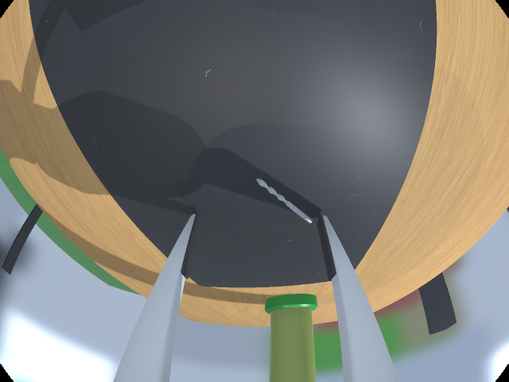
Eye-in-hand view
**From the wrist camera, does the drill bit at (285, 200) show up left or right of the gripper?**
Right, no doubt.

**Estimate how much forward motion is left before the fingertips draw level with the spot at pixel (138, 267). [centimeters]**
0.9 cm ahead.

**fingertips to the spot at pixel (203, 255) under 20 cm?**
yes

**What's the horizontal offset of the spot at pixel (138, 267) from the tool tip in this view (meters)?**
Looks like 0.164 m to the left.

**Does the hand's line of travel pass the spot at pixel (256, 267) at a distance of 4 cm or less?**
no

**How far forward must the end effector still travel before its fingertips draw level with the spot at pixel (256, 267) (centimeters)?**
0.6 cm or so.

